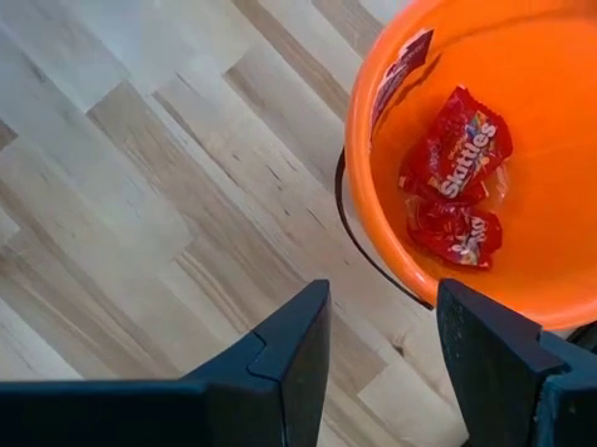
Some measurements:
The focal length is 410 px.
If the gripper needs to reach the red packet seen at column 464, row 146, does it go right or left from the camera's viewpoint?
right
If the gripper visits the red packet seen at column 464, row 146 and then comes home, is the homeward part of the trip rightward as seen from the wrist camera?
no
